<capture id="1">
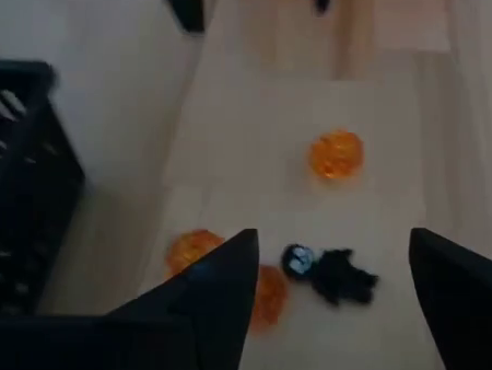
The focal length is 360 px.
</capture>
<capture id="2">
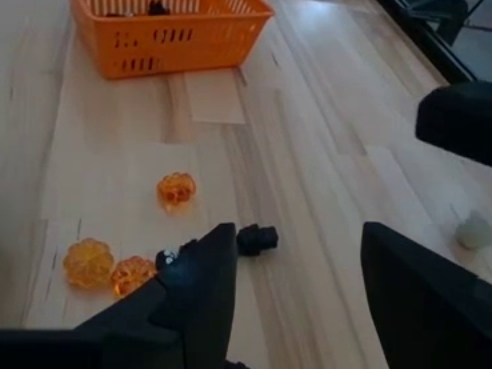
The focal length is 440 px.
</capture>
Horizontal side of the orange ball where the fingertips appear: right
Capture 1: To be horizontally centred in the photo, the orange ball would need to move left.
